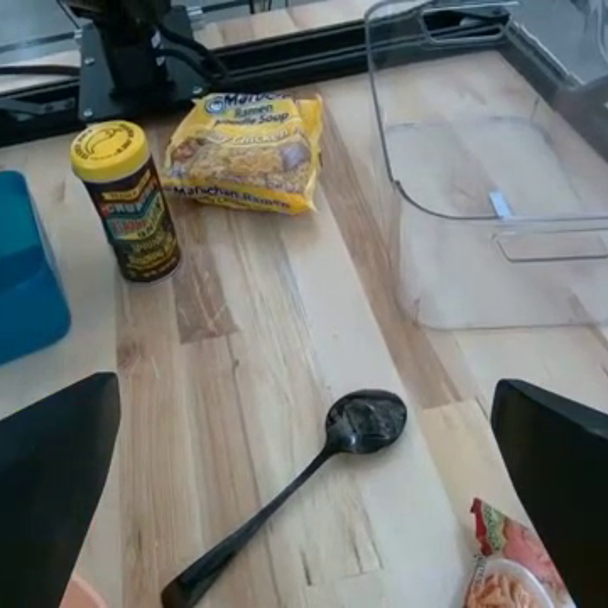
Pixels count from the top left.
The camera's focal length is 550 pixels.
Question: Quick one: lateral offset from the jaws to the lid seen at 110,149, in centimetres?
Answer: left 10.2 centimetres

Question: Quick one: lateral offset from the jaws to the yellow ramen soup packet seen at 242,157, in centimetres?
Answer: left 2.4 centimetres

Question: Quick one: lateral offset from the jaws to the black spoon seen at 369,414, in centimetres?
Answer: right 5.2 centimetres

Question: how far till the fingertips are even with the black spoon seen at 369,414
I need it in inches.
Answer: 7.1 inches

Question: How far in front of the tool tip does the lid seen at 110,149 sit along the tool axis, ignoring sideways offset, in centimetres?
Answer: 25.4 centimetres

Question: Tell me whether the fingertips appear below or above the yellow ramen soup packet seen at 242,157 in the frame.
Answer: below

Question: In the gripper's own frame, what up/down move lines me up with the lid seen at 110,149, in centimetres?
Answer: up 2.8 centimetres

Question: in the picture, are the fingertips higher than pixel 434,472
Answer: yes

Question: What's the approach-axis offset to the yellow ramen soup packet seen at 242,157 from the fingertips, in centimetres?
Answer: 34.2 centimetres

